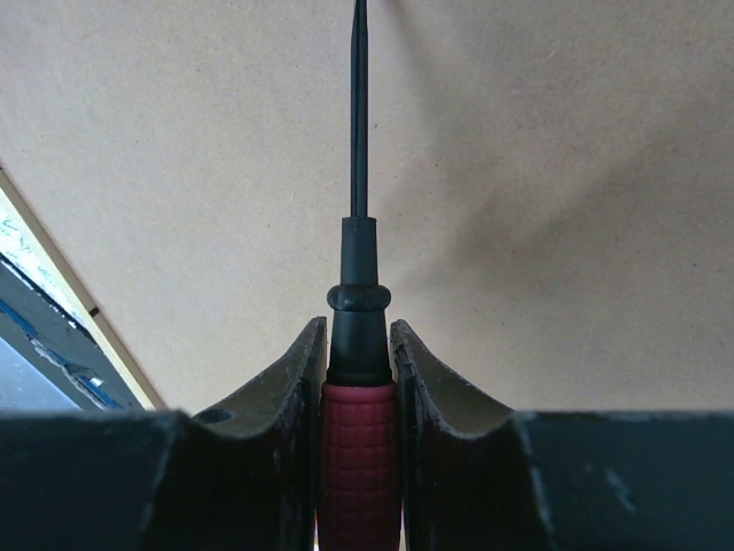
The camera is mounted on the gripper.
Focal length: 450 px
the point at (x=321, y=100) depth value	147 millimeters.
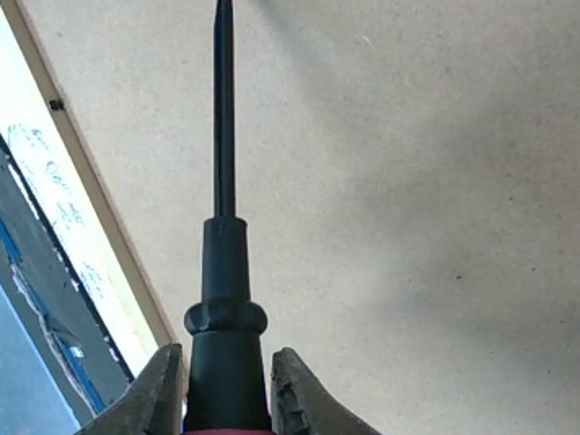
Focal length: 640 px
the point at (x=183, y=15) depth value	174 millimeters.
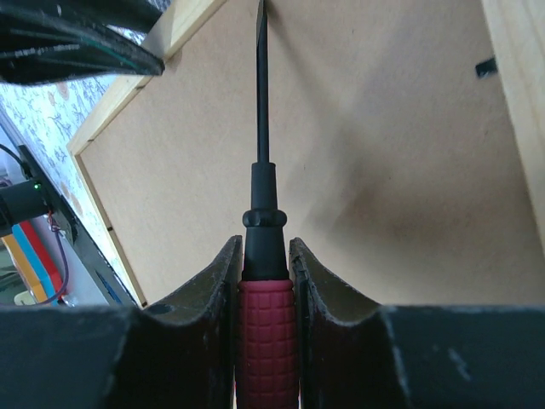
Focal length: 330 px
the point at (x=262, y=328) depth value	104 millimeters.
